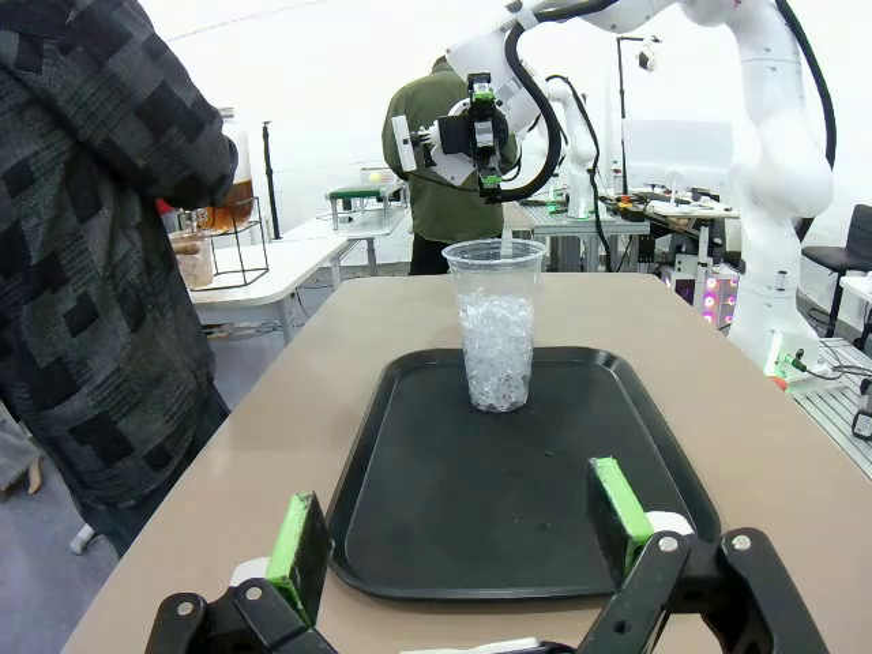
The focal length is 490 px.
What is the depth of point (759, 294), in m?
0.682
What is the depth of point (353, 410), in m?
0.476
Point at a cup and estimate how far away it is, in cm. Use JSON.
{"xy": [497, 327], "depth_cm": 41.4}
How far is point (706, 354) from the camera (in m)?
0.541
